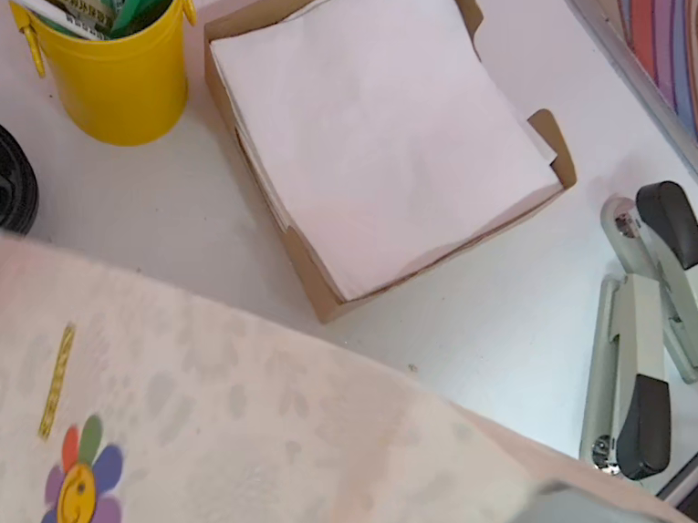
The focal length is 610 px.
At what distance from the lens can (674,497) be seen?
18.63 inches

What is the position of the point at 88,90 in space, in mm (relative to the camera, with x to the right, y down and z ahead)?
(-166, -99, 392)

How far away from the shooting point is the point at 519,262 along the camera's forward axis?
49.9 cm

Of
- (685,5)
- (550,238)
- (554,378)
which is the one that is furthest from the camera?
(685,5)

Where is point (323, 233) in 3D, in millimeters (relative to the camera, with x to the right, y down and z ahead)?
(-19, -15, 425)

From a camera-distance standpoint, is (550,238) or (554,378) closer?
(554,378)

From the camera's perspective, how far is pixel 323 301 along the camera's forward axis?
1.394 feet

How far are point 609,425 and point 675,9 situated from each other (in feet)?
1.22

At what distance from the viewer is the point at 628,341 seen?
18.33 inches

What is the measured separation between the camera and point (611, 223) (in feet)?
1.71

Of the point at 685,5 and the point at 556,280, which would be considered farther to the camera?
the point at 685,5

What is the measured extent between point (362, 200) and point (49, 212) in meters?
0.22

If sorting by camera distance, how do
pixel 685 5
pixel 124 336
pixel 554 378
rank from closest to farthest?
pixel 124 336 < pixel 554 378 < pixel 685 5

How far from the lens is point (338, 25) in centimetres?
47.5

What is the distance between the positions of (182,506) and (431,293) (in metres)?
0.36

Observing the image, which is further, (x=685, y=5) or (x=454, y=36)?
(x=685, y=5)

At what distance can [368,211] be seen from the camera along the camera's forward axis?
44.0cm

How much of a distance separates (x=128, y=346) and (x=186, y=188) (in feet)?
1.00

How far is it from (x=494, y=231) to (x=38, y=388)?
33.9cm

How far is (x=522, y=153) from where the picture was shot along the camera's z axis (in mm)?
479

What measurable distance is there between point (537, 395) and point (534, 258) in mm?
104

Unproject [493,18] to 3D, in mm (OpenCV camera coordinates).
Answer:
(124, -195, 562)

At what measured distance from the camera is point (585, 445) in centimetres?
46.2
